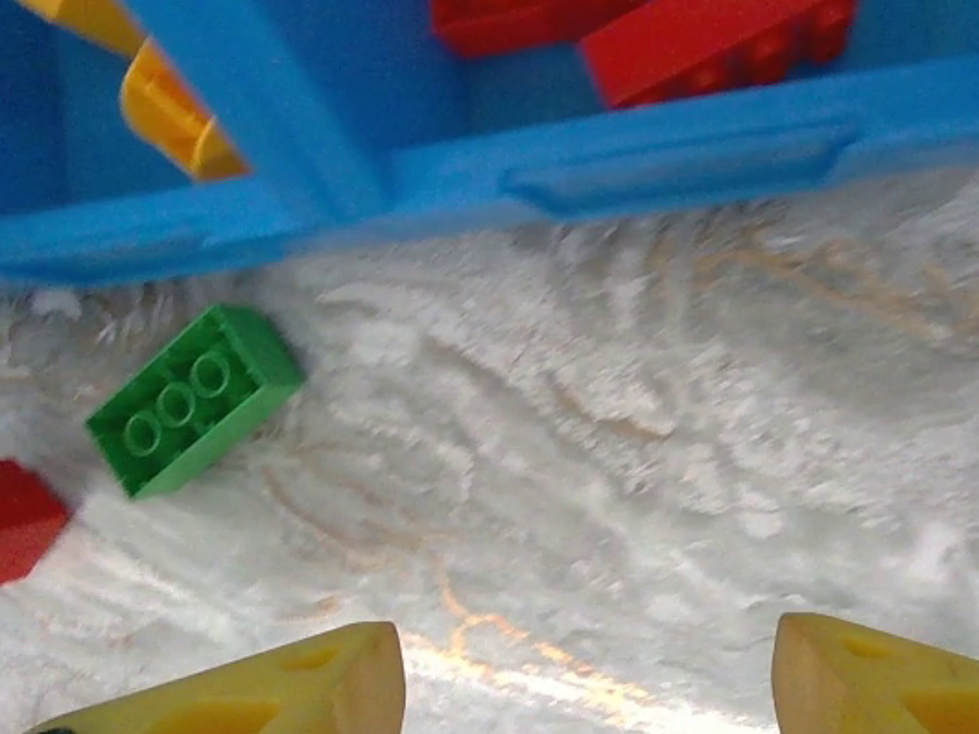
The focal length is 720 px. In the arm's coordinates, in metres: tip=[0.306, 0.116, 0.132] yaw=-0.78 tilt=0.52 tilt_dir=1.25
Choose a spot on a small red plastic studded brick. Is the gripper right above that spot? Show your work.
Small red plastic studded brick: at (28, 517)
Going straight down, the gripper lands at: (688, 510)
Error right in the picture: about -0.224 m
Error up in the picture: about -0.004 m
Picture right, in the arm's axes = (cos(yaw), sin(yaw)) = (cos(-0.78), sin(-0.78)) = (0.711, -0.703)
Picture up, in the arm's axes = (-sin(yaw), cos(yaw)) = (0.703, 0.711)
Move = error right * picture right + error up * picture up = -0.224 * (0.711, -0.703) + (-0.004) * (0.703, 0.711) = (-0.162, 0.155) m
Goal = tip + move = (0.306, 0.116) + (-0.162, 0.155) = (0.144, 0.271) m
Length of the move = sqrt((-0.162)^2 + 0.155^2) = 0.224 m
Lined up (within 0.02 m)? 0.224 >= 0.02, so no
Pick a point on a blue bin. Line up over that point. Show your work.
Blue bin: at (303, 37)
Going straight down, the gripper lands at: (688, 510)
Error right in the picture: about -0.060 m
Error up in the picture: about 0.102 m
Picture right, in the arm's axes = (cos(yaw), sin(yaw)) = (cos(-0.78), sin(-0.78)) = (0.711, -0.703)
Picture up, in the arm's axes = (-sin(yaw), cos(yaw)) = (0.703, 0.711)
Move = error right * picture right + error up * picture up = -0.060 * (0.711, -0.703) + 0.102 * (0.703, 0.711) = (0.029, 0.115) m
Goal = tip + move = (0.306, 0.116) + (0.029, 0.115) = (0.335, 0.231) m
Length of the move = sqrt(0.029^2 + 0.115^2) = 0.119 m
Lined up already (within 0.02 m)? 0.119 >= 0.02, so no
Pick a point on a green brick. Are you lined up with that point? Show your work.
Green brick: at (207, 390)
Going straight down, the gripper lands at: (688, 510)
Error right in the picture: about -0.144 m
Error up in the picture: about 0.038 m
Picture right, in the arm's axes = (cos(yaw), sin(yaw)) = (cos(-0.78), sin(-0.78)) = (0.711, -0.703)
Picture up, in the arm's axes = (-sin(yaw), cos(yaw)) = (0.703, 0.711)
Move = error right * picture right + error up * picture up = -0.144 * (0.711, -0.703) + 0.038 * (0.703, 0.711) = (-0.076, 0.128) m
Goal = tip + move = (0.306, 0.116) + (-0.076, 0.128) = (0.230, 0.244) m
Length of the move = sqrt((-0.076)^2 + 0.128^2) = 0.149 m
Lined up (within 0.02 m)? 0.149 >= 0.02, so no
